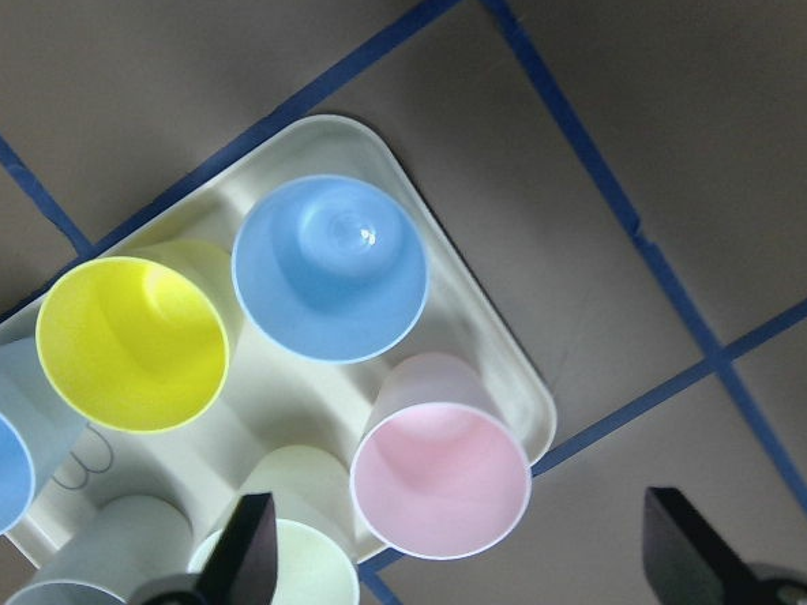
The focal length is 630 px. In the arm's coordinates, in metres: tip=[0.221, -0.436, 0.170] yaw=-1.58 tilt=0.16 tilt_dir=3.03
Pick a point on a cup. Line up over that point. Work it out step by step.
Cup: pixel (23, 431)
Spot straight below the gripper: (436, 306)
Offset right in the picture ≈ -0.168 m
Offset up in the picture ≈ -0.025 m
Picture right, in the arm's axes = (cos(yaw), sin(yaw)) = (cos(-1.58), sin(-1.58)) = (-0.009, -1.000)
Picture up, in the arm's axes = (-sin(yaw), cos(yaw)) = (1.000, -0.009)
Move = offset right × picture right + offset up × picture up = -0.168 × (-0.009, -1.000) + (-0.025) × (1.000, -0.009) = (-0.023, 0.168) m
New position = tip + move = (0.221, -0.436) + (-0.023, 0.168) = (0.198, -0.268) m
Length of the move = √((-0.023)² + 0.168²) = 0.170 m
Already lined up (within 0.02 m)? 0.170 ≥ 0.02, so no
